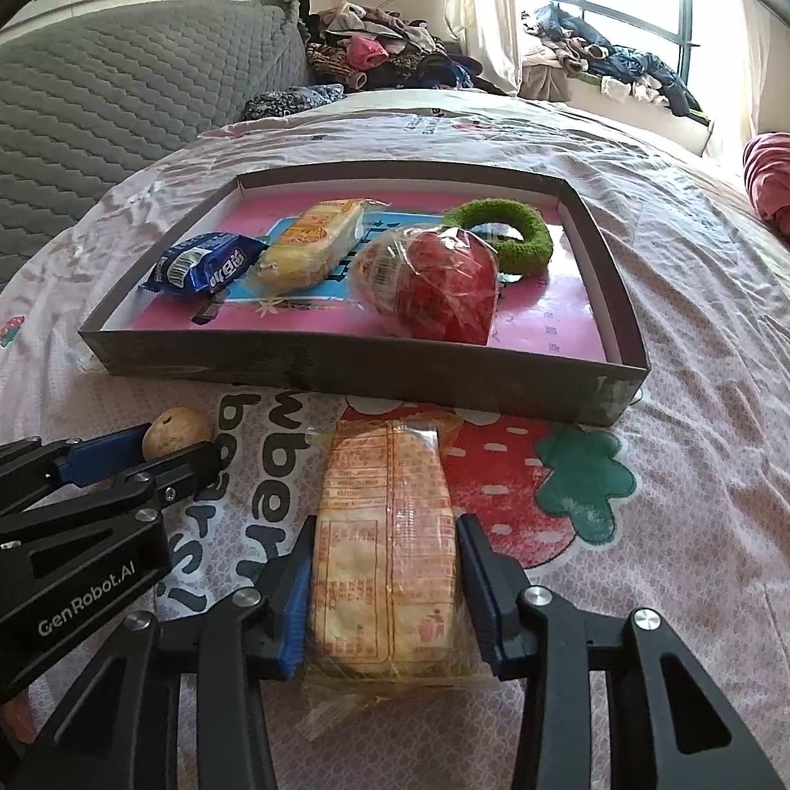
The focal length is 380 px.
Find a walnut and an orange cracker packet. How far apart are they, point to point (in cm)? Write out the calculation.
Walnut: pixel (177, 432), depth ≈ 14.0 cm
Orange cracker packet: pixel (388, 552), depth ≈ 9.5 cm
Gap across the image ≈ 9.5 cm
Depth gap = 14.0 − 9.5 = 4.5 cm
Total distance = √(gap across the image² + depth gap²) = √(9.5² + 4.5²) = 10.5 cm
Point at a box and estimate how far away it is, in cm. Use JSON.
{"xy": [336, 368], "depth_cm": 15.4}
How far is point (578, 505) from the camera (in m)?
0.13
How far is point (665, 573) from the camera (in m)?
0.10
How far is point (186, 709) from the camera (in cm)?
8.3
